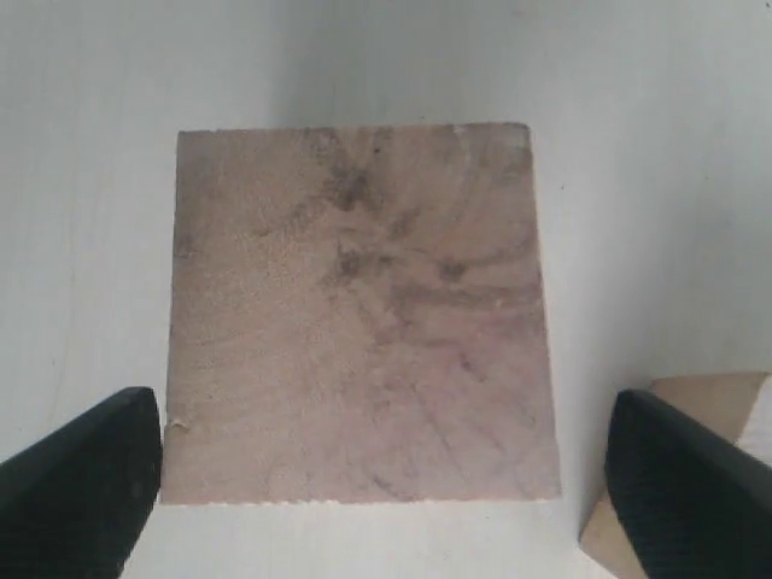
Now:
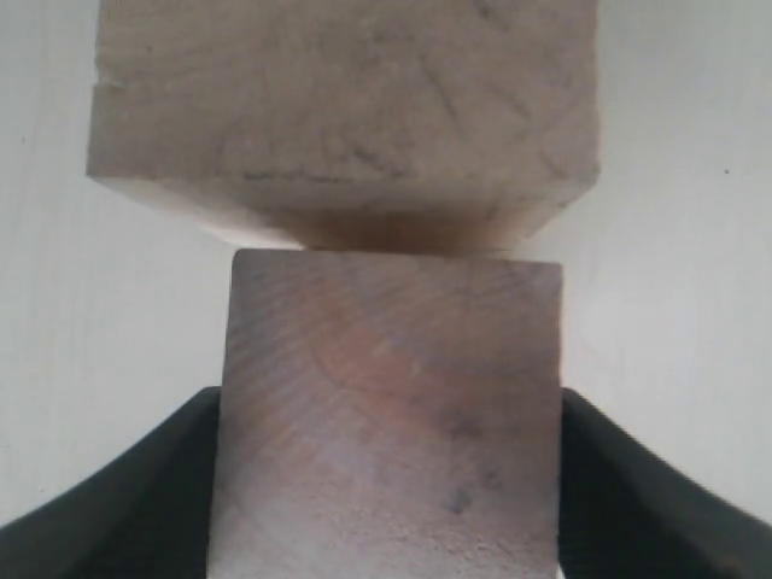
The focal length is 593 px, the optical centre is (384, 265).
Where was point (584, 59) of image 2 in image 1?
[543, 405]
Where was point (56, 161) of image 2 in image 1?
[82, 379]
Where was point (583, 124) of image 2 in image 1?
[545, 457]
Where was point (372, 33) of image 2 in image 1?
[383, 382]
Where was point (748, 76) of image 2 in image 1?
[676, 303]
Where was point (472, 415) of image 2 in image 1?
out of view
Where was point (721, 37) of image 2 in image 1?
[652, 270]
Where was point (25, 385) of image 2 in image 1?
out of view
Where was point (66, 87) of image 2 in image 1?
[94, 311]
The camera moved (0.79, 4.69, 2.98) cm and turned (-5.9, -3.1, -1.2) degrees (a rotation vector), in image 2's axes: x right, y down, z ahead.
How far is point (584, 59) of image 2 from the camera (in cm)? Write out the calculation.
In image 1: (543, 405)
Lens distortion: small
Corrected for the turn = (543, 405) rotated by (5.9, 3.1, 1.2) degrees = (572, 347)
Shift in y = 347 - 59 = 288 px
Pixels from centre = 347 - 265 = 82 px
Depth = (focal length * move down - pixels from centre * move ahead) / shift = (593 * 4.69 - 82 * 2.98) / 288 = (2781.17 - 244.36) / 288 = 2536.81 / 288 = 8.8 cm
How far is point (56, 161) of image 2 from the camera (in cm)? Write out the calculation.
In image 1: (82, 379)
Lens distortion: small
Corrected for the turn = (82, 379) rotated by (5.9, 3.1, 1.2) degrees = (124, 309)
Shift in y = 309 - 161 = 148 px
Pixels from centre = 309 - 265 = 44 px
Depth = (focal length * move down - pixels from centre * move ahead) / shift = (593 * 4.69 - 44 * 2.98) / 148 = (2781.17 - 131.12) / 148 = 2650.05 / 148 = 17.9 cm
